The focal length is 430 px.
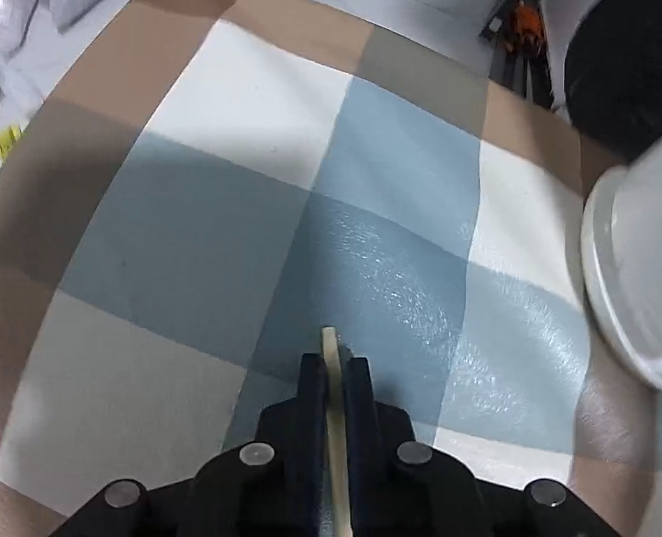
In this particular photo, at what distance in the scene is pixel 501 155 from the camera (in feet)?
0.578

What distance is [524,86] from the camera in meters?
0.785

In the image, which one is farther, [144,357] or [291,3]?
[291,3]

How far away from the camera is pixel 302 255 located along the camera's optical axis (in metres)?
0.136

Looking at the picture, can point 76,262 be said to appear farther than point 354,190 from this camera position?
No

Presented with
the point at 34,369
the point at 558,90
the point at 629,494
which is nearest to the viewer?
the point at 34,369

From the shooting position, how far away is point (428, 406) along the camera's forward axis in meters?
0.131

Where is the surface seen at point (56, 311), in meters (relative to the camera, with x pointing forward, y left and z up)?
(0.108, 0.081, -0.013)

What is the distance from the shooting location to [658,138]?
1.039 ft

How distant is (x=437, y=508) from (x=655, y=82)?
0.430 m

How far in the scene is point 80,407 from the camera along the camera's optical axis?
10.2 centimetres

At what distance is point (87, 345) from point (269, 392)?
2.17 inches

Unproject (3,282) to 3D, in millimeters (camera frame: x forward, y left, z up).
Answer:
(105, 101, -4)

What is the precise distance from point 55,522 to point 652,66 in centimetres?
51.6

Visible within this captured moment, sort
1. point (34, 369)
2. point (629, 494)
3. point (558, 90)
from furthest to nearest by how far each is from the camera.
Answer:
point (558, 90), point (629, 494), point (34, 369)

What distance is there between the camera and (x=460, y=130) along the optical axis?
0.174 meters

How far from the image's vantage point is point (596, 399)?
14.9 cm

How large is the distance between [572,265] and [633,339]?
0.043 metres

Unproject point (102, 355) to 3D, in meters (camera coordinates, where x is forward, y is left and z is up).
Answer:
(0.109, 0.065, -0.025)

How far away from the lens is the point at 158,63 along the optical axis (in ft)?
0.471

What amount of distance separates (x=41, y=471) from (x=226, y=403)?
0.201 ft

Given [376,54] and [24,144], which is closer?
[24,144]

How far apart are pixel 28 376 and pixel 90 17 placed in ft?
2.656
